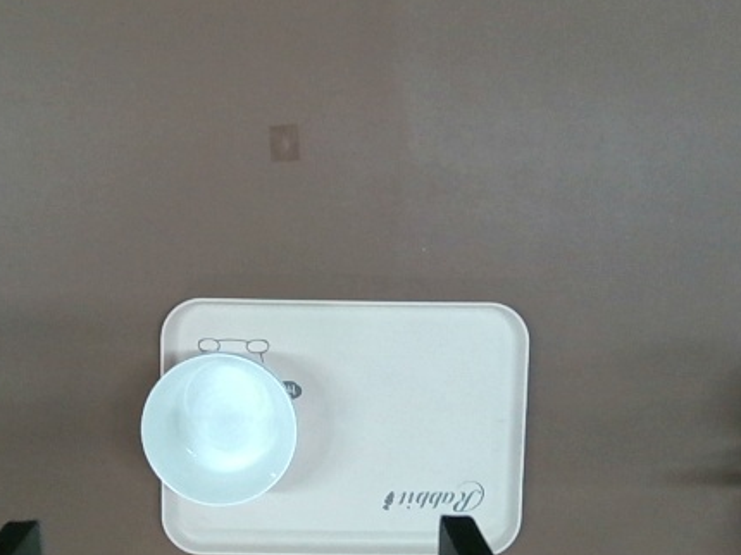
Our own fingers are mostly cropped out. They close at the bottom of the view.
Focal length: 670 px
Prompt: Measure how far the tray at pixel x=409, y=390 is from the gripper's fingertips. Use metres.
Response: About 0.416 m.

